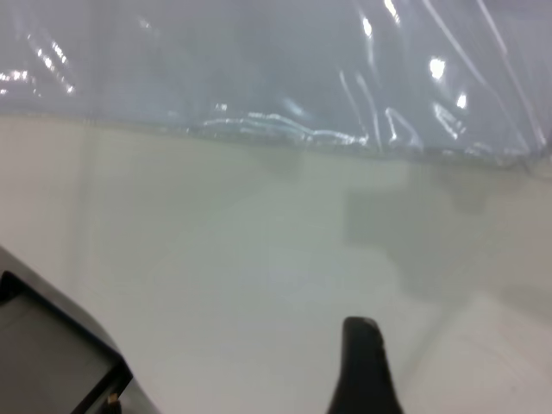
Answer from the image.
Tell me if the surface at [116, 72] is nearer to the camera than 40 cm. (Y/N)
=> Y
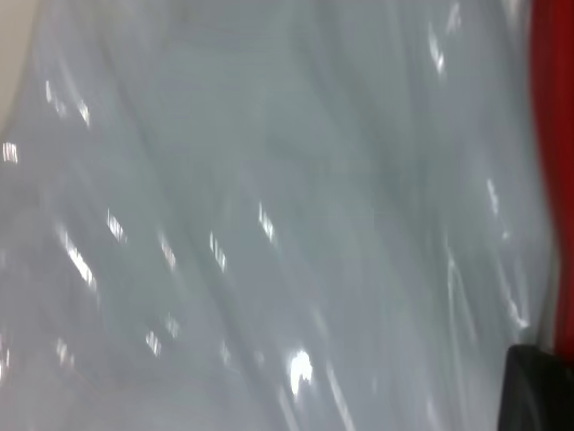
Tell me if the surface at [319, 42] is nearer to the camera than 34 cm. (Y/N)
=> Y
